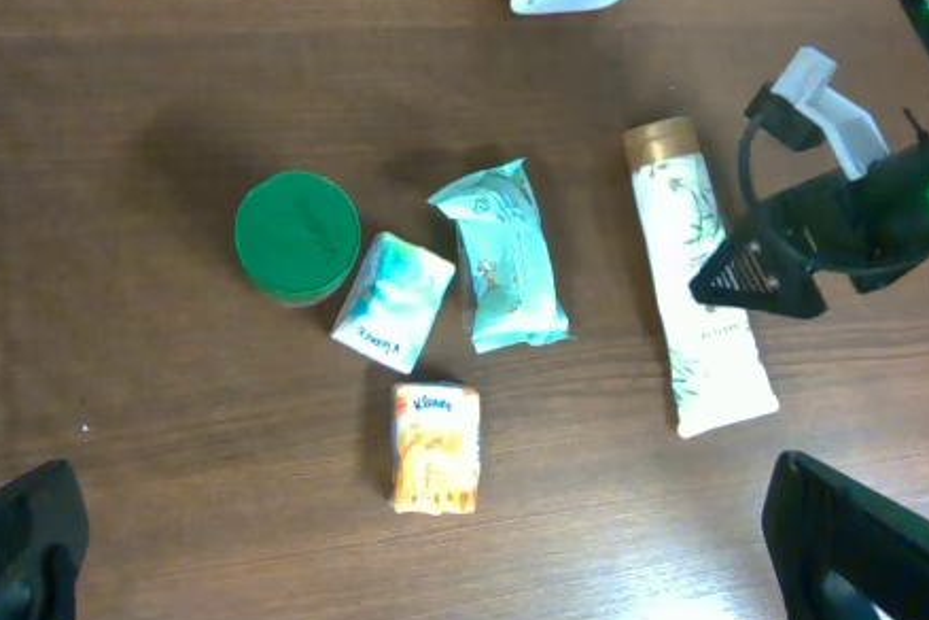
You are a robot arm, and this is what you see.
Prompt: With a tolerance of 1 inch, is the gripper pointed at the teal packet @ [486, 200]? Answer yes or no.
Response: No

Prompt: Quick one: fingertip distance to the green screw lid @ [298, 230]? Use inches. Say it as you would aloud.
Response: Eleven inches

Prompt: how far till the fingertips are even with the teal packet @ [486, 200]
Use inches. Say it as you would aloud.
Response: Thirteen inches

